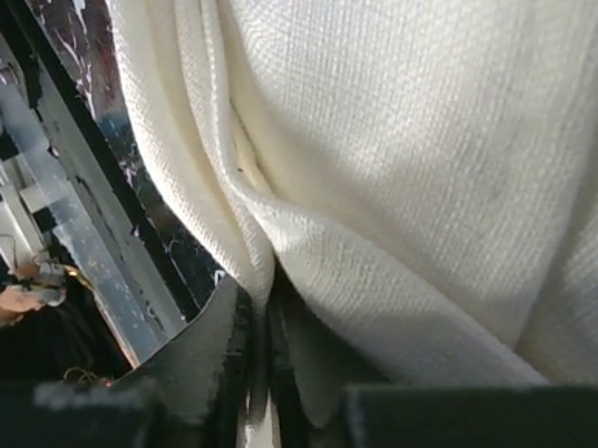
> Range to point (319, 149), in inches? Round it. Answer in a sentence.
From the viewpoint of this photo, point (319, 149) is 4 inches away.
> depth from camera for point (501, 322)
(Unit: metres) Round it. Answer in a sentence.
The distance between the lens and point (501, 322) is 0.08 metres.
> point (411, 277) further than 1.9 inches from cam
yes
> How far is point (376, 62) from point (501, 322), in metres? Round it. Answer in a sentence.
As the crow flies, point (376, 62) to point (501, 322) is 0.04 metres.
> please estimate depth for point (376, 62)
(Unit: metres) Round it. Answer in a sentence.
From the viewpoint of this photo, point (376, 62) is 0.08 metres away.
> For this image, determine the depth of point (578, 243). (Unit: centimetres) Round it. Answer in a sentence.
From the lens, point (578, 243) is about 7 centimetres away.
